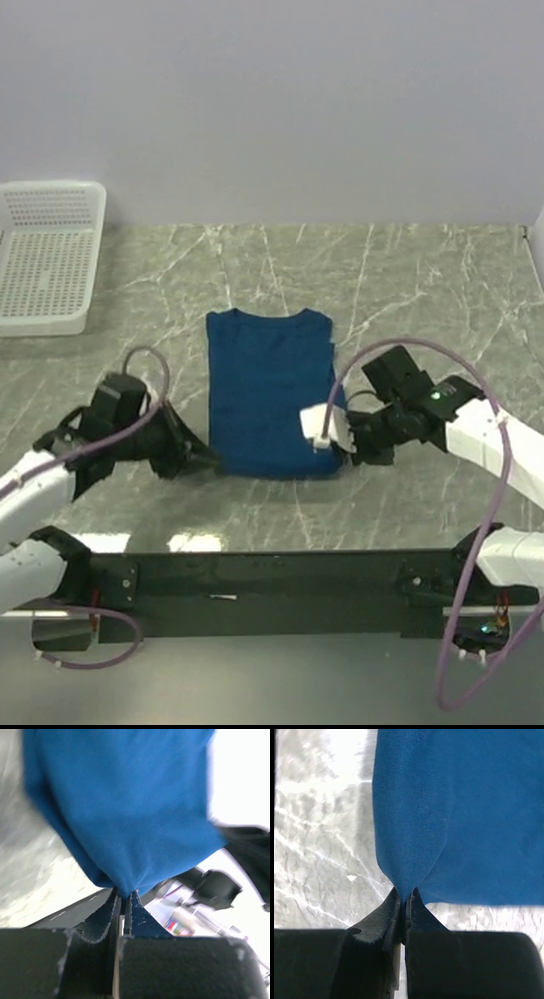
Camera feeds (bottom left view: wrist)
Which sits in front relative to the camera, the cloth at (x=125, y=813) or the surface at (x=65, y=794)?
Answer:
The surface at (x=65, y=794).
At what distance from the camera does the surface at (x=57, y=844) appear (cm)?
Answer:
19.7 cm.
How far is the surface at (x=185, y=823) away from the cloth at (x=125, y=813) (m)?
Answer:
0.080 m.
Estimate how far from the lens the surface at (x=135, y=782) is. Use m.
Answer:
0.214 m.
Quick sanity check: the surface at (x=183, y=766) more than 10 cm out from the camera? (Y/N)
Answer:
Y.
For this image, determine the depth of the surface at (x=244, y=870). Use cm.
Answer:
27.4 cm.
